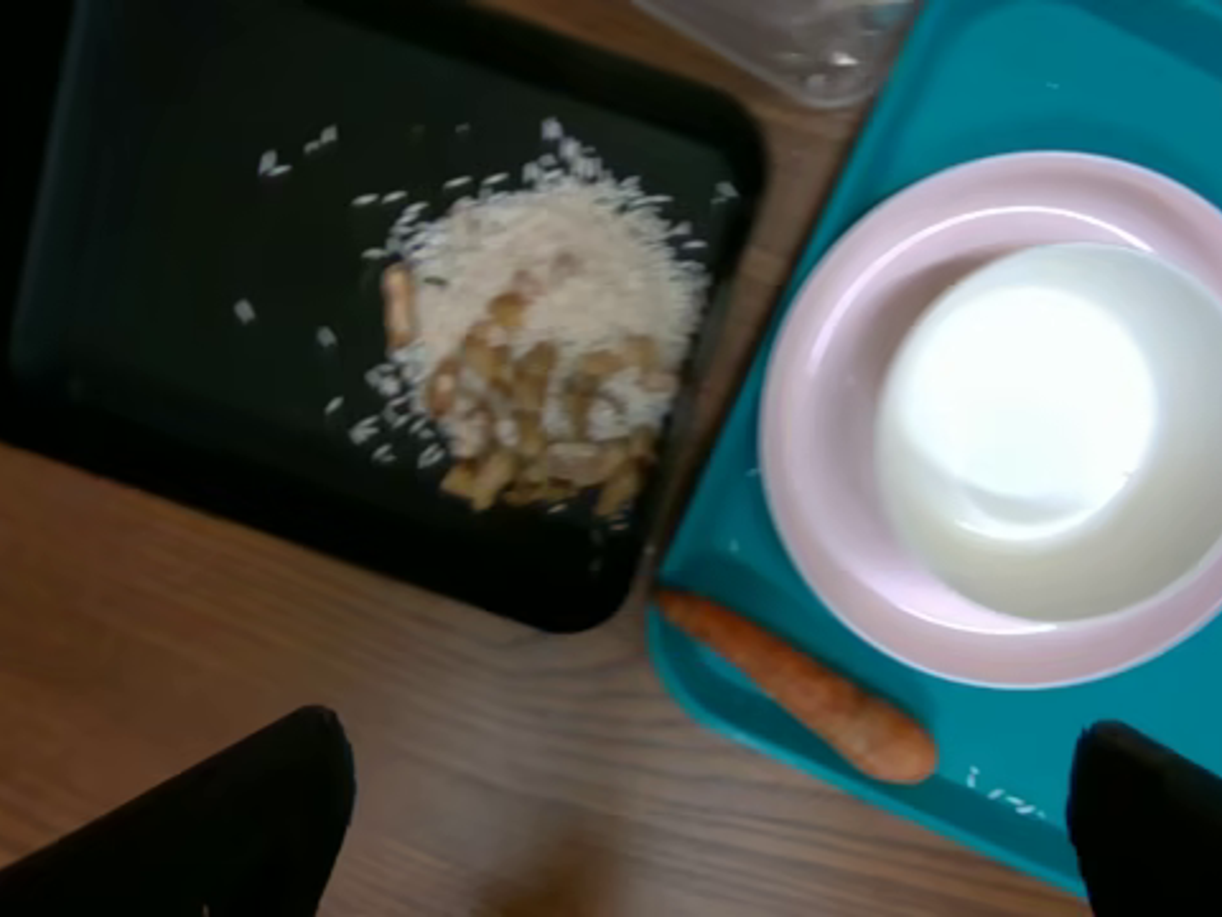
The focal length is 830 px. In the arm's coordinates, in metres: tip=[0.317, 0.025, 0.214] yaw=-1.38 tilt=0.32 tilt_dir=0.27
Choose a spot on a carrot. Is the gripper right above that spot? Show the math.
Carrot: pixel (877, 737)
Spot straight below the gripper: (725, 476)
Error right in the picture ≈ 0.057 m
Error up in the picture ≈ -0.092 m
Picture right, in the arm's axes = (cos(yaw), sin(yaw)) = (cos(-1.38), sin(-1.38)) = (0.190, -0.982)
Picture up, in the arm's axes = (-sin(yaw), cos(yaw)) = (0.982, 0.190)
Move = error right × picture right + error up × picture up = 0.057 × (0.190, -0.982) + (-0.092) × (0.982, 0.190) = (-0.080, -0.073) m
Goal = tip + move = (0.317, 0.025) + (-0.080, -0.073) = (0.237, -0.048) m
Distance to move = √((-0.080)² + (-0.073)²) = 0.108 m
Lined up (within 0.02 m)? 0.108 ≥ 0.02, so no
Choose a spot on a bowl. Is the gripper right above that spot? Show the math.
Bowl: pixel (1070, 429)
Spot straight below the gripper: (725, 476)
Error right in the picture ≈ 0.126 m
Error up in the picture ≈ 0.018 m
Picture right, in the arm's axes = (cos(yaw), sin(yaw)) = (cos(-1.38), sin(-1.38)) = (0.190, -0.982)
Picture up, in the arm's axes = (-sin(yaw), cos(yaw)) = (0.982, 0.190)
Move = error right × picture right + error up × picture up = 0.126 × (0.190, -0.982) + 0.018 × (0.982, 0.190) = (0.042, -0.120) m
Goal = tip + move = (0.317, 0.025) + (0.042, -0.120) = (0.359, -0.095) m
Distance to move = √(0.042² + (-0.120)²) = 0.127 m
Lined up (within 0.02 m)? 0.127 ≥ 0.02, so no
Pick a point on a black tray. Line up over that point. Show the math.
Black tray: pixel (95, 227)
Spot straight below the gripper: (725, 476)
Error right in the picture ≈ -0.236 m
Error up in the picture ≈ 0.087 m
Picture right, in the arm's axes = (cos(yaw), sin(yaw)) = (cos(-1.38), sin(-1.38)) = (0.190, -0.982)
Picture up, in the arm's axes = (-sin(yaw), cos(yaw)) = (0.982, 0.190)
Move = error right × picture right + error up × picture up = -0.236 × (0.190, -0.982) + 0.087 × (0.982, 0.190) = (0.041, 0.248) m
Goal = tip + move = (0.317, 0.025) + (0.041, 0.248) = (0.358, 0.273) m
Distance to move = √(0.041² + 0.248²) = 0.251 m
Lined up before moving (within 0.02 m)? 0.251 ≥ 0.02, so no
